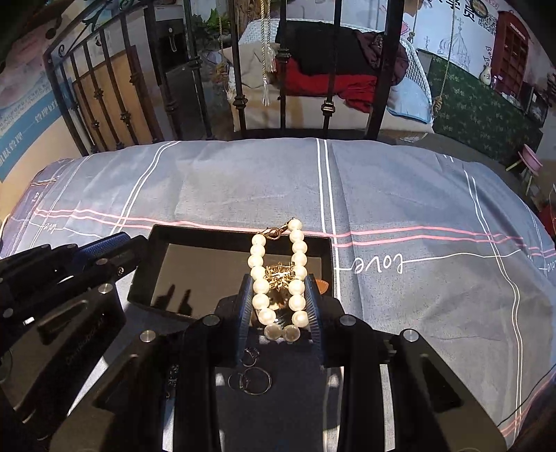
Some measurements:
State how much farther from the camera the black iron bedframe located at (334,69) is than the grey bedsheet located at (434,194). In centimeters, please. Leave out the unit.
9.7
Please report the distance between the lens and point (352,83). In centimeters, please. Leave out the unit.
82.3
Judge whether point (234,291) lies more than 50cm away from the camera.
nope
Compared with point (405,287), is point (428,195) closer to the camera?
nope
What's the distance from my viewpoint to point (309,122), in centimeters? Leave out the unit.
90.8
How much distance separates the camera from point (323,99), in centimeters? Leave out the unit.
85.8
